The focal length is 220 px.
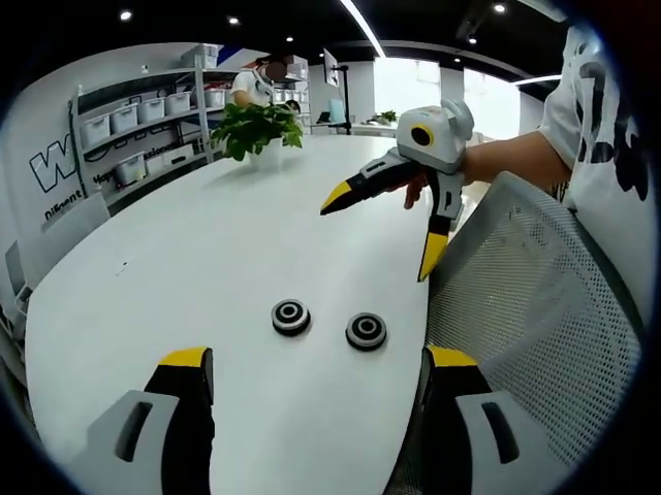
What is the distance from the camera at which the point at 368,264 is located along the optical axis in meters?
0.328

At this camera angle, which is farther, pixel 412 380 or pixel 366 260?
pixel 366 260

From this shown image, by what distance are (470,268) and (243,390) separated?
309mm

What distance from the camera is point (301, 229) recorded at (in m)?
0.420

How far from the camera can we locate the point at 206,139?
6.559 ft

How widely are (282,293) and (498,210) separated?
0.308 metres

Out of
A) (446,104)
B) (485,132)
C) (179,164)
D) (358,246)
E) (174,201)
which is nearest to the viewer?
(446,104)

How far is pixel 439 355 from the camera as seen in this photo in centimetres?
8.7

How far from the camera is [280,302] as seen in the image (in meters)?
0.249

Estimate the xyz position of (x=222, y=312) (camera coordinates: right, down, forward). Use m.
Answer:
(-0.137, 0.081, 0.258)

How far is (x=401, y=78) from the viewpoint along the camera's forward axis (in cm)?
374.7

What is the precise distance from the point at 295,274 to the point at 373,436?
9.30 inches

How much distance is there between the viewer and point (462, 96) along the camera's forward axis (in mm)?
3400

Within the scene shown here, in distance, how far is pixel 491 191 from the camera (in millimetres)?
225

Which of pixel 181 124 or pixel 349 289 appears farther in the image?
pixel 181 124

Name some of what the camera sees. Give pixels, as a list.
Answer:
- mesh office chair (537,310)

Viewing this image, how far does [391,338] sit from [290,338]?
0.370ft

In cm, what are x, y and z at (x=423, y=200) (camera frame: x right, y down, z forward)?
(25.4, -13.4, 52.0)
